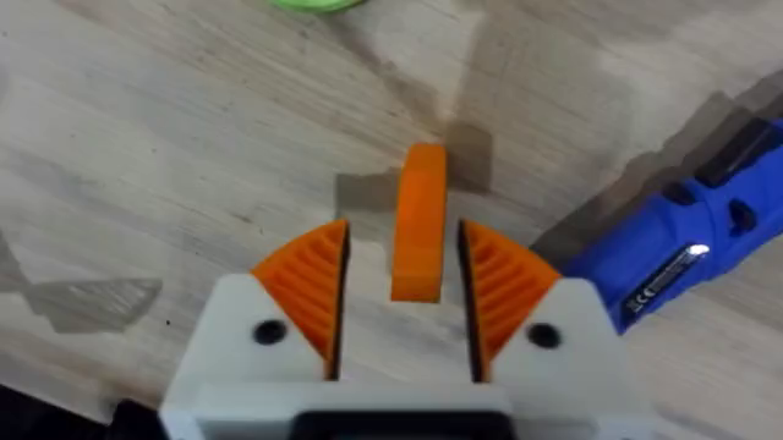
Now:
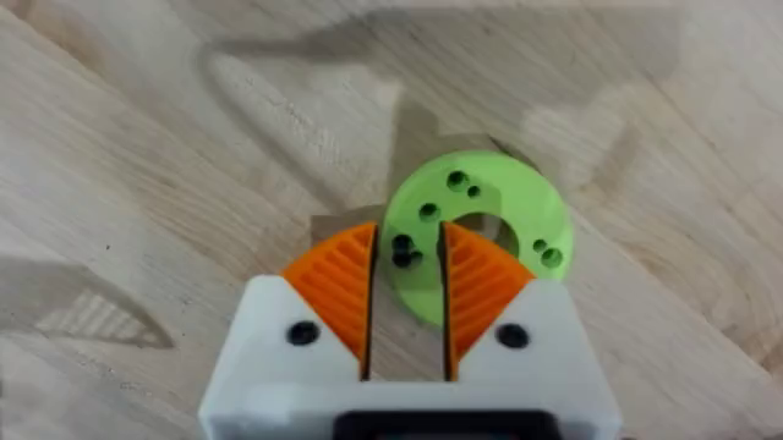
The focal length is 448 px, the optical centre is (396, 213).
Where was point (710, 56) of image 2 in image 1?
out of view
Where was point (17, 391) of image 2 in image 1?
[9, 207]
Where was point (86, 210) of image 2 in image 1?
out of view
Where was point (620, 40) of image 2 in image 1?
out of view
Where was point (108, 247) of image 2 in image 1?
[10, 37]
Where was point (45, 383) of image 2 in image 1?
[24, 194]
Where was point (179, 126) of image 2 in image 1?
out of view
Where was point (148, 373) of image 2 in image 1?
[94, 163]
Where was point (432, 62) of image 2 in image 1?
out of view
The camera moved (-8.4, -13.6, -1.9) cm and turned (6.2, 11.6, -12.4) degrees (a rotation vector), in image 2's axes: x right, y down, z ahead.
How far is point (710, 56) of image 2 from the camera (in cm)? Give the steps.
In image 1: out of view, so can't triangulate
Depth ≈ 19.9 cm
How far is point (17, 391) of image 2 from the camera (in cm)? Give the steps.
In image 1: (9, 207)
Lens distortion: small
With the camera's turn undone = (9, 207) rotated by (-6.2, -11.6, 12.4) degrees = (-173, 146)
Disparity in y = 146 − 391 = -245 px
Pixels from centre = 146 − 213 = -67 px
Depth = (focal length × move down − pixels from centre × move ahead) / disparity = (448 × (-13.6) − (-67) × (-1.9)) / (-245) = (-6092.8 − 127.3) / (-245) = -6220.1 / (-245) = 25.4 cm
